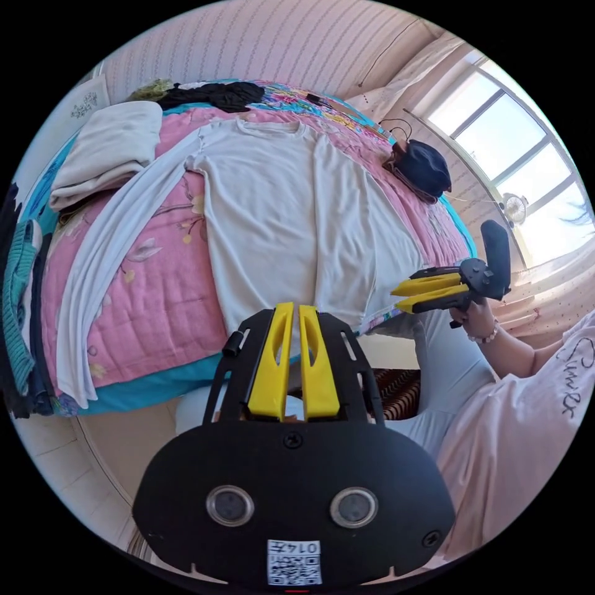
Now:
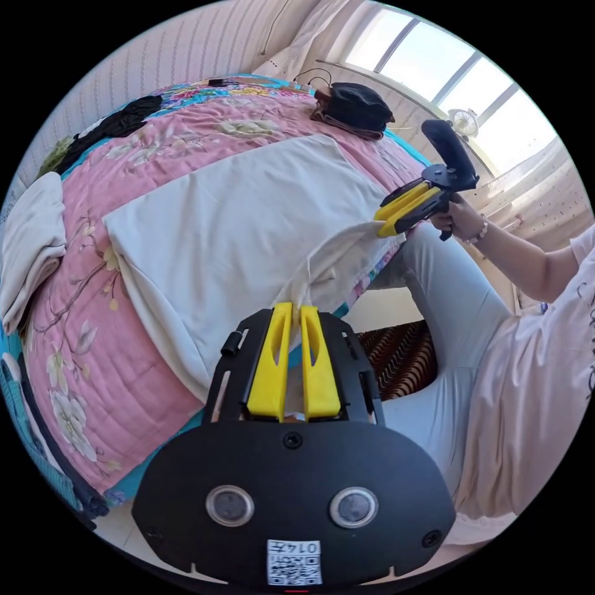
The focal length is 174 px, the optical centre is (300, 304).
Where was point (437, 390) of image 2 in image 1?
[413, 424]
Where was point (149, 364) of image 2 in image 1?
[199, 296]
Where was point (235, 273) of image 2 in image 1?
[295, 263]
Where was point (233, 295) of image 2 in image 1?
[288, 277]
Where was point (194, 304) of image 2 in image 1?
[258, 270]
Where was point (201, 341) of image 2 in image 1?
[253, 298]
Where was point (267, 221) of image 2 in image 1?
[329, 238]
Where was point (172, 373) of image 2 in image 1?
[215, 312]
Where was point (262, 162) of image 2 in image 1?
[337, 192]
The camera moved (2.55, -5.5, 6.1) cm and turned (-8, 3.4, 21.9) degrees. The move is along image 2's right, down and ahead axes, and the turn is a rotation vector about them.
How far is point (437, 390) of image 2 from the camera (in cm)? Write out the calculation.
Same point in image 1: (413, 424)
Lens distortion: too large to triangulate
Estimated depth ~ 23.2 cm
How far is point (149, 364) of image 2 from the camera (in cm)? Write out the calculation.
Same point in image 1: (199, 296)
Lens distortion: too large to triangulate
Estimated depth ~ 15.6 cm
